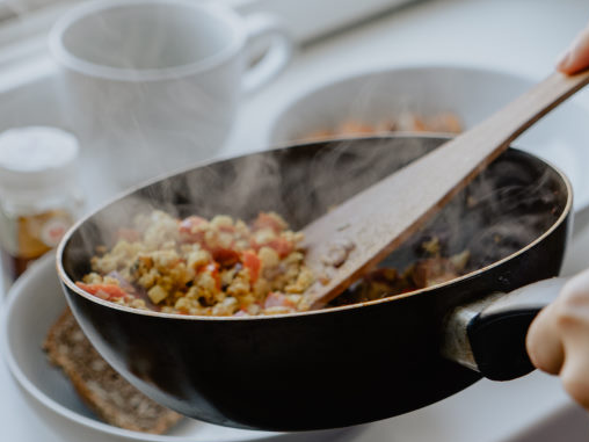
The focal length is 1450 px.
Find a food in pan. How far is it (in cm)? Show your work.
Location: (244, 266)
Opposite edges: (77, 283), (466, 269)
Span in pixels = √((466 − 77)² + (283 − 269)²) = 389 px
True span ≈ 17.9 cm
Distance from the camera = focal length × true span ÷ span in pixels = 1450 × 17.9 ÷ 389 = 66.7 cm
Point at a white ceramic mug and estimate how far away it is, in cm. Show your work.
Location: (158, 78)
Opposite edges: (65, 110), (288, 34)
Span in pixels = √((288 − 65)² + (110 − 34)²) = 236 px
True span ≈ 13.5 cm
Distance from the camera = focal length × true span ÷ span in pixels = 1450 × 13.5 ÷ 236 = 82.9 cm
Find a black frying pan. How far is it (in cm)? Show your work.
Location: (335, 338)
Opposite edges: (85, 331), (561, 258)
Span in pixels = √((561 − 85)² + (331 − 258)²) = 482 px
True span ≈ 19.6 cm
Distance from the camera = focal length × true span ÷ span in pixels = 1450 × 19.6 ÷ 482 = 59.0 cm
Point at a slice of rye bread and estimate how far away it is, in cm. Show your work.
Location: (103, 382)
Opposite edges: (49, 331), (161, 433)
Span in pixels = √((161 − 49)² + (433 − 331)²) = 151 px
True span ≈ 7.4 cm
Distance from the camera = focal length × true span ÷ span in pixels = 1450 × 7.4 ÷ 151 = 71.1 cm
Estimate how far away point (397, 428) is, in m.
0.706
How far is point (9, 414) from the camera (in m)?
0.717
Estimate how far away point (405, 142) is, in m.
0.712
